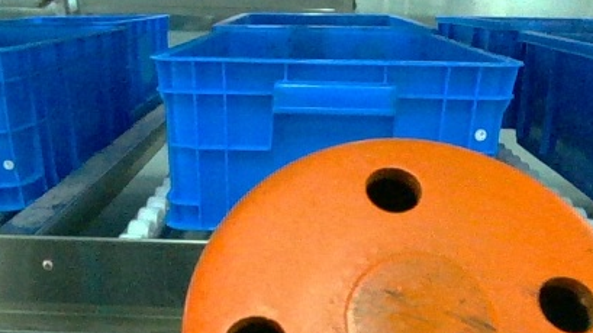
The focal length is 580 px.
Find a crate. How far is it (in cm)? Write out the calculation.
Pixel: (260, 99)
Endpoints: (168, 131), (505, 105)
Apparent span = √((505 - 168)² + (131 - 105)²) = 338 px
True span ≈ 29.7 cm
Distance = focal length · true span / apparent span = 580 · 29.7 / 338 = 51.0 cm
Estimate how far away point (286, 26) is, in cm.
88.4
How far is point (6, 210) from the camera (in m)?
0.581
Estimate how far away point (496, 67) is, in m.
0.484
